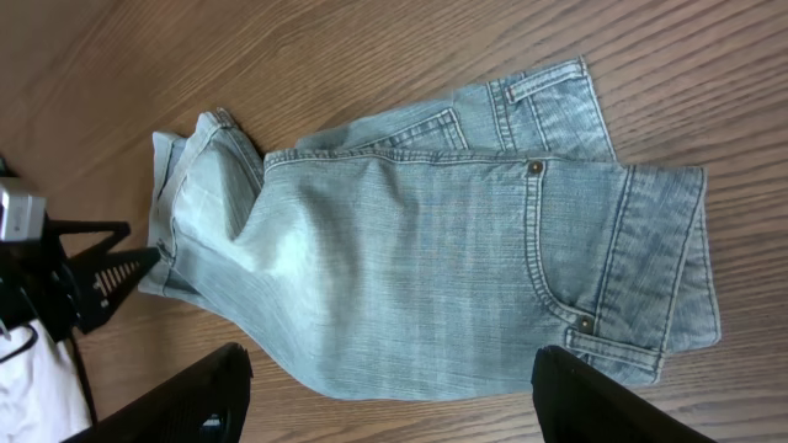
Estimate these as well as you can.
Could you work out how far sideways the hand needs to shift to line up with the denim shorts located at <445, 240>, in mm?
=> That's 40 millimetres right.
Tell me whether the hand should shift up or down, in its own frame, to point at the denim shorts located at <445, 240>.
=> Move the gripper down.
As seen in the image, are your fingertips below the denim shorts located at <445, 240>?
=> Yes.
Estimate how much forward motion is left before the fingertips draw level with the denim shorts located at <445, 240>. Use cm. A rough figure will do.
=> The denim shorts located at <445, 240>: 20 centimetres.
